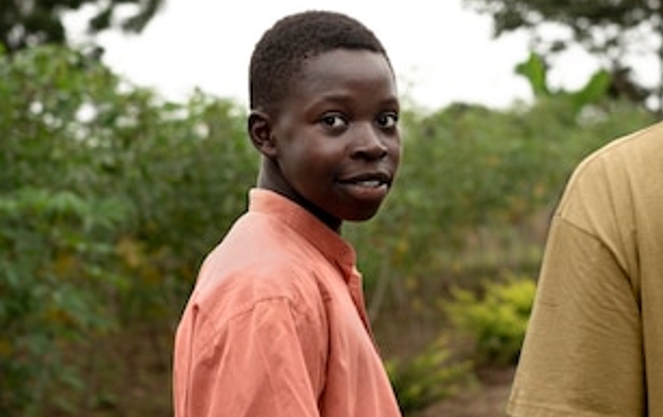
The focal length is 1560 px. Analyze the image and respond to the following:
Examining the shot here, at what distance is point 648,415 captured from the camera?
184cm

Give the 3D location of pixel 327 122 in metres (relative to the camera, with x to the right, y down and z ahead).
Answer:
(-0.01, -0.12, 2.12)

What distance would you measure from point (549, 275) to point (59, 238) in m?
4.88

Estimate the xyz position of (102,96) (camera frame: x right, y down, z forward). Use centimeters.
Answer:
(-111, -55, 766)

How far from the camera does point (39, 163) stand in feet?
21.4

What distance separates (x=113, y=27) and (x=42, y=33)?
5.48 feet

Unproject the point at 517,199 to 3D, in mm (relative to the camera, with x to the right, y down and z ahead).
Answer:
(1755, -82, 14640)

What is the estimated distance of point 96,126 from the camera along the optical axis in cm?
753

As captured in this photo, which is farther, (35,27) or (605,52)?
(605,52)

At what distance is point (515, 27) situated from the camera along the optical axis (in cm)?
2949

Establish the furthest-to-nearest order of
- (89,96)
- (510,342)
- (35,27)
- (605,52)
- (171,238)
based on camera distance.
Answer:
(605,52) → (35,27) → (510,342) → (171,238) → (89,96)

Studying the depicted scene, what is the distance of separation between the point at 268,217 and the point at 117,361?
335 inches

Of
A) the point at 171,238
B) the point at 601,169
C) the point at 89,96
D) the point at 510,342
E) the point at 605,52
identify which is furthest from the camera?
the point at 605,52

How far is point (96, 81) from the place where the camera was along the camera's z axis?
7.66 meters

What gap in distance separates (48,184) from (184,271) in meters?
2.38

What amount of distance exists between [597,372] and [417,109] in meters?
9.75

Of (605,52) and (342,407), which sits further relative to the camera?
(605,52)

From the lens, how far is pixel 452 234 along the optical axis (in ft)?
43.6

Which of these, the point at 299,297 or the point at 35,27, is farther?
the point at 35,27

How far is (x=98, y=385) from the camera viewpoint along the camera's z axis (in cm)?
987

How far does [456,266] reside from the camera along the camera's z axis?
46.7 ft

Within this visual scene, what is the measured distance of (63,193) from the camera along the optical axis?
19.9ft

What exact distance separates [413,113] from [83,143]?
469 centimetres
